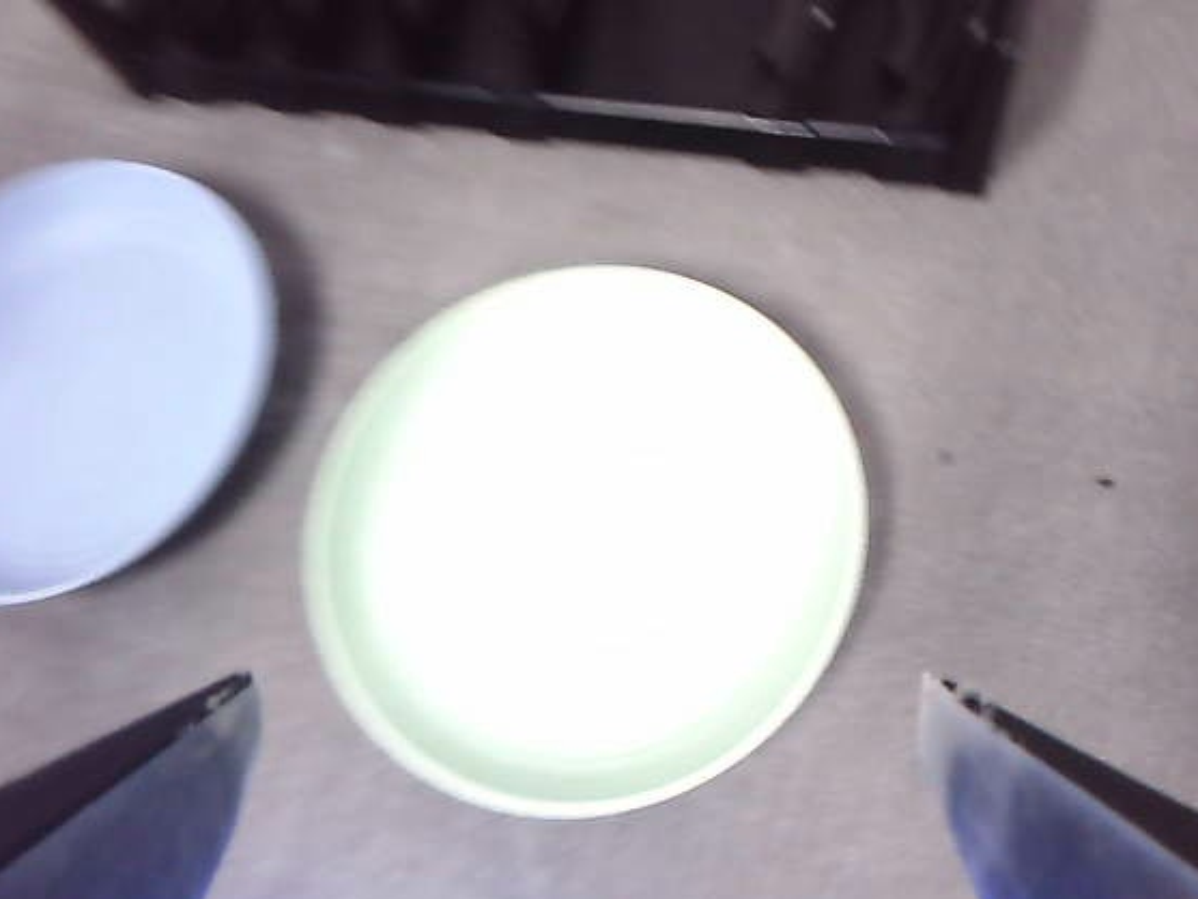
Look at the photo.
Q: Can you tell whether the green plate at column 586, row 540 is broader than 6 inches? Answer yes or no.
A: Yes
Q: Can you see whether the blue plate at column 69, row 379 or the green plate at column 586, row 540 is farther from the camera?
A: The blue plate
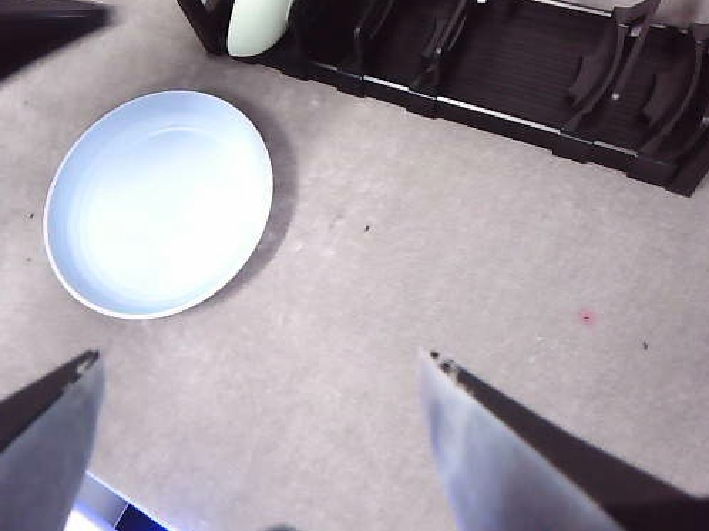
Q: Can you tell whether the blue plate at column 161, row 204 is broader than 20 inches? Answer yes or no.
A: No
